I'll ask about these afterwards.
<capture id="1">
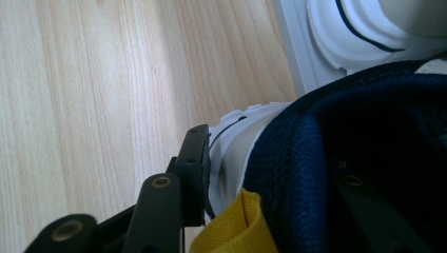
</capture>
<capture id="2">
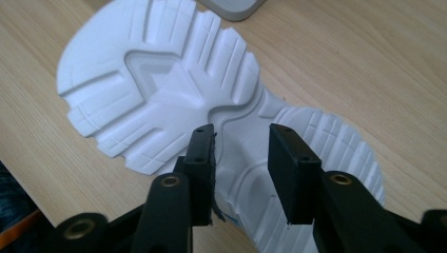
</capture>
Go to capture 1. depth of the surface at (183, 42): 15.9 centimeters
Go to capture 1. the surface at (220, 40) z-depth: 16.0 centimeters
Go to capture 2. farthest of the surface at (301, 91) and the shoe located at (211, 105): the surface at (301, 91)
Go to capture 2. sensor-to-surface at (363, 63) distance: 23.4 centimeters
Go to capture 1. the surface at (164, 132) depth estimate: 15.4 centimeters
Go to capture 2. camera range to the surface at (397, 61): 23.5 centimeters
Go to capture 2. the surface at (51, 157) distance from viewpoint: 20.7 centimeters
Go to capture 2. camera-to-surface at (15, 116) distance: 21.8 centimeters
